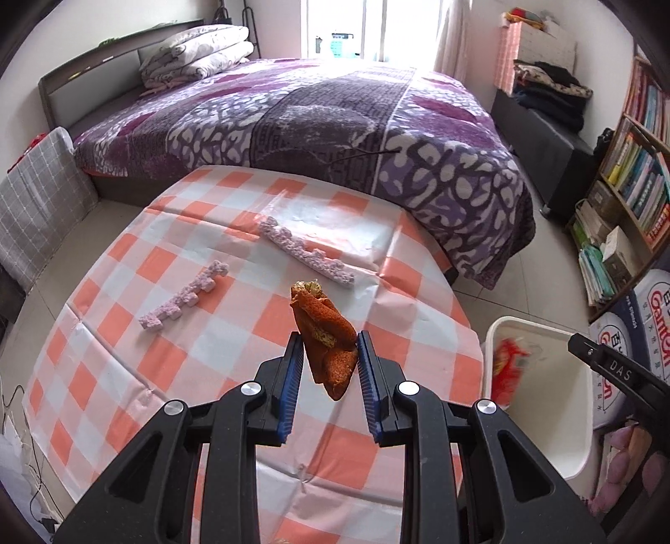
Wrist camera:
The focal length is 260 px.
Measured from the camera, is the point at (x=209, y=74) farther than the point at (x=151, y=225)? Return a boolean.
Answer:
true
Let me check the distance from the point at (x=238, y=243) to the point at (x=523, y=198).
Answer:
~52.7 cm
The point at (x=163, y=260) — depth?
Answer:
~33.8 cm
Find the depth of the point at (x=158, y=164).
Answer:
~57.8 cm
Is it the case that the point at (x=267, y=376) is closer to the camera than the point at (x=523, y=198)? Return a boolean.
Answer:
true
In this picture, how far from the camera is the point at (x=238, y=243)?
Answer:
~34.4 cm
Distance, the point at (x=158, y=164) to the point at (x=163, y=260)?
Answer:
~45.9 cm
